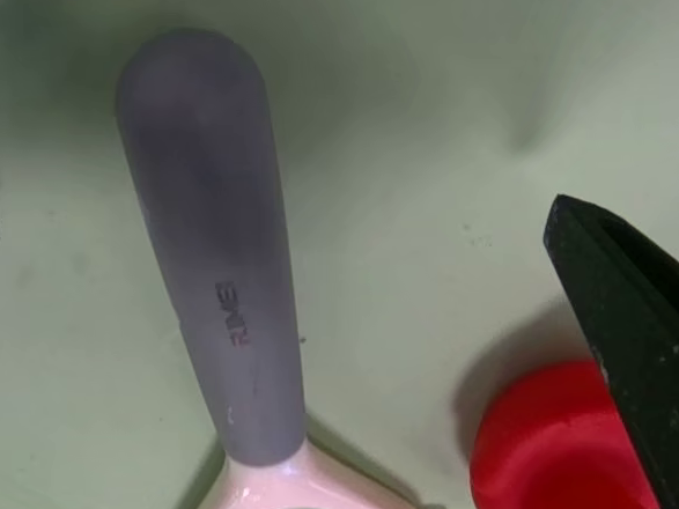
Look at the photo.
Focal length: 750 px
Which one is more in the foreground, the little red toy at <558, 502> or the peeler at <221, 283>? Answer in a sentence.
Weighing the little red toy at <558, 502> against the peeler at <221, 283> for camera distance, the nearer is the peeler.

From the camera's point of view, is the surface at <75, 22> or the surface at <310, 260> farther away? Answer in a sentence.
Checking the surface at <310, 260> against the surface at <75, 22>, the farther from the camera turns out to be the surface at <310, 260>.

How far is the surface at <49, 436> from where the picture was taken? Answer in a sentence.
The camera sees the surface at <49, 436> at a depth of 0.152 m.

Is the surface at <676, 168> more than 0.09 m from where the picture was taken? Return a boolean.
True

what is distance of the surface at <359, 337> to the camera
Tell me briefly.
The depth at the surface at <359, 337> is 0.158 m.

